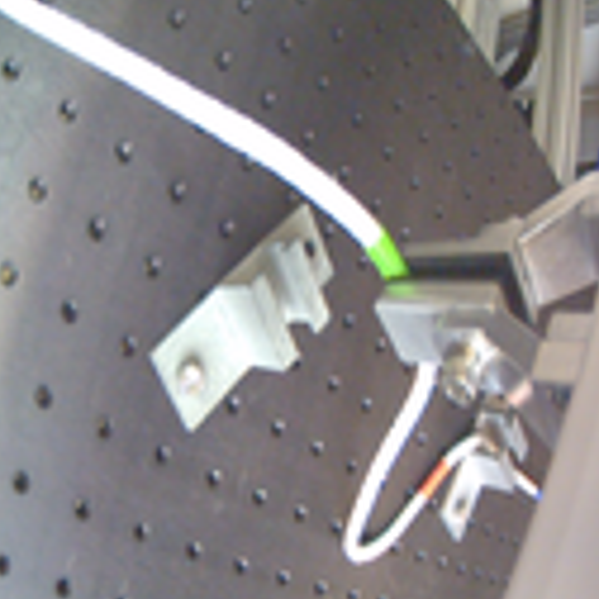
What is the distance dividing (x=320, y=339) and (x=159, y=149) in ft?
0.326

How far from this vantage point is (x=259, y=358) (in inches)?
8.01

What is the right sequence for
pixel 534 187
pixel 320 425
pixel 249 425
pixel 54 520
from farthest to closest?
pixel 534 187 → pixel 320 425 → pixel 249 425 → pixel 54 520

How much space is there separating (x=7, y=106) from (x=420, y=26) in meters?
0.233

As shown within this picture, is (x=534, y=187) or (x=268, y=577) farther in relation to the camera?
(x=534, y=187)

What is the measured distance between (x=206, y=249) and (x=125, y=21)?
0.252ft

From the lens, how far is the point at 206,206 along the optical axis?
202mm

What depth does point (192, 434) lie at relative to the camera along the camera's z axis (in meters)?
0.198

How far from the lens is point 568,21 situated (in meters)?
0.481

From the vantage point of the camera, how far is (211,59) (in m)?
0.203

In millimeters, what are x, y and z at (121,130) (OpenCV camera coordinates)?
(-67, -48, 180)

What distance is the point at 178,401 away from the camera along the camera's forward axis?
0.192 metres

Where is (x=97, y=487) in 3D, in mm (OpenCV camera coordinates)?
(-75, 52, 174)

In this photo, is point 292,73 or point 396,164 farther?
point 396,164

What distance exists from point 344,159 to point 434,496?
6.33 inches

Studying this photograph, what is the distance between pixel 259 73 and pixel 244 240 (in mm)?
57

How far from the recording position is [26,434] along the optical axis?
0.158m

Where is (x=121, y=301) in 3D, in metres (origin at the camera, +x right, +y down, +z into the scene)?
(-0.066, 0.001, 0.180)

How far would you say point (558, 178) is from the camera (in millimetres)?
445

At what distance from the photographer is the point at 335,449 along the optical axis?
243 millimetres

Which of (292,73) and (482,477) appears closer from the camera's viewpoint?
(292,73)

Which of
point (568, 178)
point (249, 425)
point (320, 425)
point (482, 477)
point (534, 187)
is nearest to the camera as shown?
point (249, 425)

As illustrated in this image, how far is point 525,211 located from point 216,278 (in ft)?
0.864
